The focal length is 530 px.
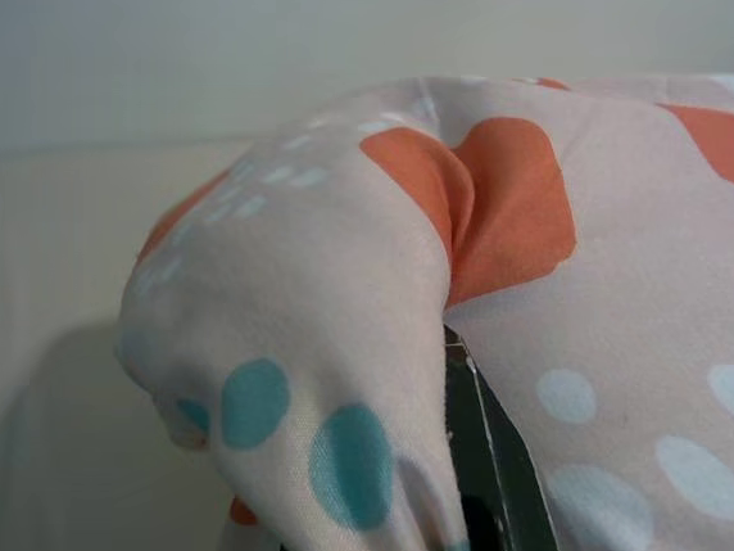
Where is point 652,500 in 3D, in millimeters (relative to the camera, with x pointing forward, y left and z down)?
(79, -43, 34)

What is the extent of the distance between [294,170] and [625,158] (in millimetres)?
78

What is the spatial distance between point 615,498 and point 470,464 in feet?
0.090

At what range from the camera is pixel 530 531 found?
65 millimetres

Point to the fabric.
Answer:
(331, 360)

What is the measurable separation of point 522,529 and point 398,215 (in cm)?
5.1

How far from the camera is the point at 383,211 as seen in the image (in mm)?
90

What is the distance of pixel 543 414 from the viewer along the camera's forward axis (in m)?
0.089

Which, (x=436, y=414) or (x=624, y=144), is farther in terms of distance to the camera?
(x=624, y=144)

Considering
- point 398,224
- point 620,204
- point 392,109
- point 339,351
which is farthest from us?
point 392,109

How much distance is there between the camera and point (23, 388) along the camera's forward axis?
417 mm

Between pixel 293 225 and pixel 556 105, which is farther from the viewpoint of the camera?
pixel 556 105

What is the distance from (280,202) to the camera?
9.4 centimetres

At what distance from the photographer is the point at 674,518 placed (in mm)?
78

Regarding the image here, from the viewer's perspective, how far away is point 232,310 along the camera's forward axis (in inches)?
3.05

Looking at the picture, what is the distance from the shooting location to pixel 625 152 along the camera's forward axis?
126mm

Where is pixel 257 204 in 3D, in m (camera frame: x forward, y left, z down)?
(0.096, 0.020, -0.013)

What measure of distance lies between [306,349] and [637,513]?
5.6cm
